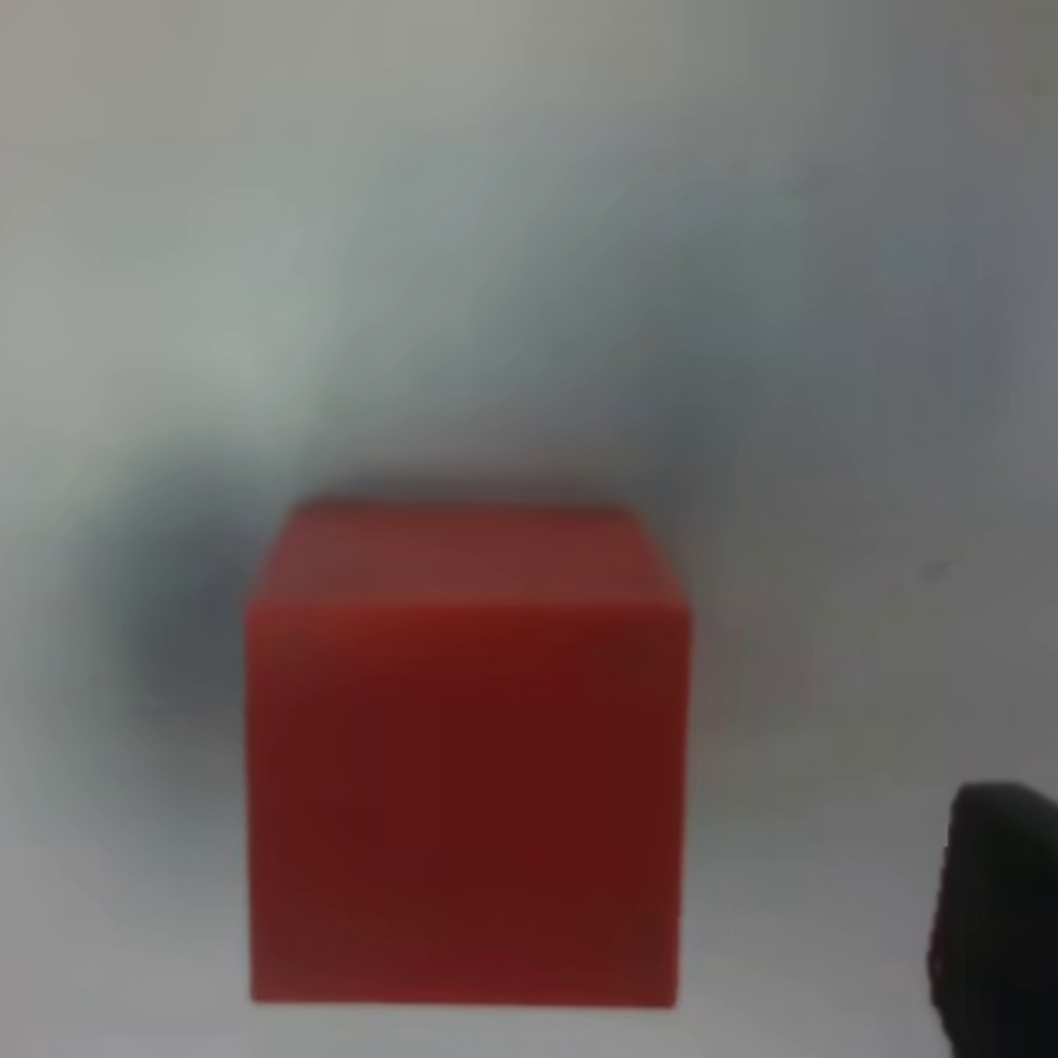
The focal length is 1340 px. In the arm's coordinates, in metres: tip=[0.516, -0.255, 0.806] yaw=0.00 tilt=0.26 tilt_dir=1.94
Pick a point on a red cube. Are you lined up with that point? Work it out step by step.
Red cube: pixel (463, 750)
Going straight down, the gripper lands at: (417, 848)
Gap right in the image ~ 0.004 m
Gap up in the image ~ 0.009 m
Image right, in the arm's axes = (cos(yaw), sin(yaw)) = (cos(0.00), sin(0.00)) = (1.000, 0.000)
Image up, in the arm's axes = (-sin(yaw), cos(yaw)) = (0.000, 1.000)
Move = gap right * image right + gap up * image up = 0.004 * (1.000, 0.000) + 0.009 * (0.000, 1.000) = (0.004, 0.009) m
Goal = tip + move = (0.516, -0.255) + (0.004, 0.009) = (0.520, -0.246) m
Distance to move = sqrt(0.004**2 + 0.009**2) = 0.010 m
Lined up (within 0.02 m)? 0.010 < 0.02, so yes
